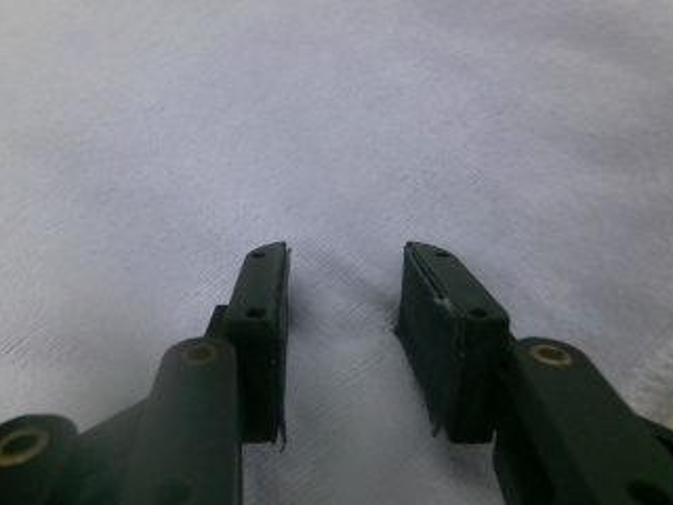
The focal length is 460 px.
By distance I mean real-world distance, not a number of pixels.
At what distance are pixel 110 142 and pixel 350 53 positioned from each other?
93 millimetres

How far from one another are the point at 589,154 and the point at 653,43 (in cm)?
5.0

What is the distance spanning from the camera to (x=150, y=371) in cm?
11.0

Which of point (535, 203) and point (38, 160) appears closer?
point (535, 203)

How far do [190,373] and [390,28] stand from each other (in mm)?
151

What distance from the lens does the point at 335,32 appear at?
0.564 feet

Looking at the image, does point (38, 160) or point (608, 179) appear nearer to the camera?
point (608, 179)

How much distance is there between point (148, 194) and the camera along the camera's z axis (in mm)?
147

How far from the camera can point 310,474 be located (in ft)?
0.301

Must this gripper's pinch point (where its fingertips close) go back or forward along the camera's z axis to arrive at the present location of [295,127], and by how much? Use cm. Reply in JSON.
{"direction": "forward", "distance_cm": 4.6}

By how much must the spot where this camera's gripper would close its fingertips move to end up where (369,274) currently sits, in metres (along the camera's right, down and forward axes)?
(0.007, -0.001, 0.006)

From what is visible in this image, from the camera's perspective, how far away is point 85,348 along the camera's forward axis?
0.113 m

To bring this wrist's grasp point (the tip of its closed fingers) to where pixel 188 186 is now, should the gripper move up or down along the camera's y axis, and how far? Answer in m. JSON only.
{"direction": "up", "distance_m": 0.028}

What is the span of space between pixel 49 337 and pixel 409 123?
124mm

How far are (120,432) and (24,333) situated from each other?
0.075 metres

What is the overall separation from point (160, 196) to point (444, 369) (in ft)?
0.353

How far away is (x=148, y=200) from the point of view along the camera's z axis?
0.145m

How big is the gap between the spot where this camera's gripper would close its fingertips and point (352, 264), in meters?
0.009

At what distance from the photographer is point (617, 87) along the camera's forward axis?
14.2cm

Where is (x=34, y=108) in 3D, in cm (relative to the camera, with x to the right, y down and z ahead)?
(-11.6, -5.5, 16.7)

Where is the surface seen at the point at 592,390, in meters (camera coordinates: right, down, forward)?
(0.034, 0.019, 0.064)

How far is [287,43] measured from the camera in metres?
0.172

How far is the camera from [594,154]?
0.133m

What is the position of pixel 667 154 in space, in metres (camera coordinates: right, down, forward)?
(0.088, -0.026, 0.127)
